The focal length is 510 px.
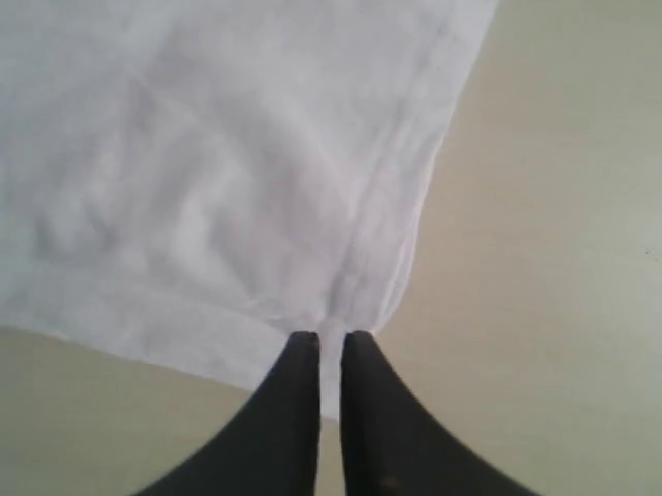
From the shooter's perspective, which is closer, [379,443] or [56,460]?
[379,443]

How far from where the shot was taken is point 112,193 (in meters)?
0.224

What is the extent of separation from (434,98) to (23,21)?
177 mm

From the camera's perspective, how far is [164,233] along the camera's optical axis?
0.226 metres

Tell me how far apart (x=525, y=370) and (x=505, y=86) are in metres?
0.131

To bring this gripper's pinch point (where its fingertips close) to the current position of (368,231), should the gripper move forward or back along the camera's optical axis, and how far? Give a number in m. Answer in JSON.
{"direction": "forward", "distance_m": 0.110}

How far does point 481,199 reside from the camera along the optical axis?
0.231 m

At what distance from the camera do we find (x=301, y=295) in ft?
0.761

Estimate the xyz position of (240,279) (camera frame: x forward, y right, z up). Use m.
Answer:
(0.230, -0.040, -0.023)

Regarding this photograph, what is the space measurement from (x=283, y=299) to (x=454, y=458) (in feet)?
0.547

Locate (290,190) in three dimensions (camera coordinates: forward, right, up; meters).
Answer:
(0.227, -0.018, 0.017)

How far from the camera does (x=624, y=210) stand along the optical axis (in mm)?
235

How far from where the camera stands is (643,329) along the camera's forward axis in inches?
9.51

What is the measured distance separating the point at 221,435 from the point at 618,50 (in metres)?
0.235

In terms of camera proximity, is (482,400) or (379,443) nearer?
(379,443)

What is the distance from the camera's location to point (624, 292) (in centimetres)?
23.9

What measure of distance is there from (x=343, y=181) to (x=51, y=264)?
13.4cm

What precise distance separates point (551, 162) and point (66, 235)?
0.713 feet

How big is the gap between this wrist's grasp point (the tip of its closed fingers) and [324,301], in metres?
0.113

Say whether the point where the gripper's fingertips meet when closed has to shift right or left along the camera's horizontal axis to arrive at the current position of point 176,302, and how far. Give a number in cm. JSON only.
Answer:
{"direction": "left", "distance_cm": 6.8}

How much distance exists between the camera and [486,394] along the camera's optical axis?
24.2 centimetres

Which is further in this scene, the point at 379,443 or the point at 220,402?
the point at 220,402

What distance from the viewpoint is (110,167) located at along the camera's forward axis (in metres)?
0.223

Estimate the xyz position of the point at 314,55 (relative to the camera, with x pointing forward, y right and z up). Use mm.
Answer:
(221, -6, 75)

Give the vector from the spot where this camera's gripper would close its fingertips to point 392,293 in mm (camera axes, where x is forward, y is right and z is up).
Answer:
(114, 29, 2)
